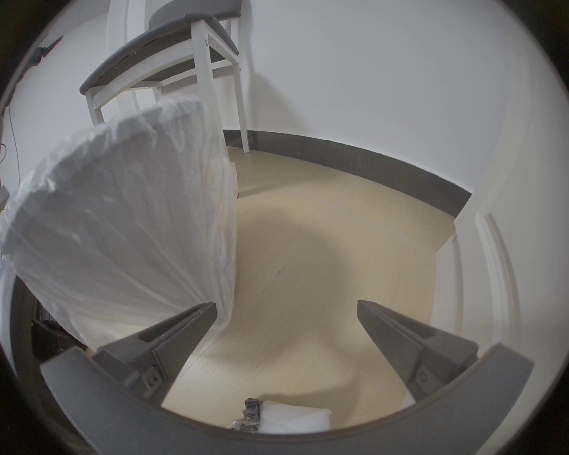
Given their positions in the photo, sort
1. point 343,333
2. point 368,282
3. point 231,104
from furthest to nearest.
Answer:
1. point 231,104
2. point 368,282
3. point 343,333

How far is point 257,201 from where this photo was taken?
39.0cm

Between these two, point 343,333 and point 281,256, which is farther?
point 281,256

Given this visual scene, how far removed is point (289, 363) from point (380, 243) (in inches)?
10.47

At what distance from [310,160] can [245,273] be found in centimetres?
47.2

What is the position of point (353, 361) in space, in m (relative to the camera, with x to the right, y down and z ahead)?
(0.090, 0.174, 0.150)

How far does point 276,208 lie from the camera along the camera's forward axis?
0.367m

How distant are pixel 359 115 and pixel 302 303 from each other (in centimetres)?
49.2

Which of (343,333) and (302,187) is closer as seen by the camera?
(343,333)

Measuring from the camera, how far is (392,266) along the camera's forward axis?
0.242 meters

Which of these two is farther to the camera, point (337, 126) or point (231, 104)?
point (231, 104)

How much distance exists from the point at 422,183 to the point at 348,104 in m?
0.314

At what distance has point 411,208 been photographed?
0.349 metres

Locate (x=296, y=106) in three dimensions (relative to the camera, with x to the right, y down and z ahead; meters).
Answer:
(0.042, -0.417, 0.443)

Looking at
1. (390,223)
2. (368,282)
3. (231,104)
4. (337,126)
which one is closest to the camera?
(368,282)

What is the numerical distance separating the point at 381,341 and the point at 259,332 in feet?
0.570

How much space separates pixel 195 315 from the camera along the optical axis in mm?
67

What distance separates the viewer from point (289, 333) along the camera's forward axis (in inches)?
7.26

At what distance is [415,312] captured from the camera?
0.587 ft

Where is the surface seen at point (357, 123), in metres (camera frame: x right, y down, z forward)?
(0.215, -0.307, 0.370)

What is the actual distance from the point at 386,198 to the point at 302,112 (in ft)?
1.287

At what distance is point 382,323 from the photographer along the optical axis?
0.208ft

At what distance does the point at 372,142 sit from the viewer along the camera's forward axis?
380 mm
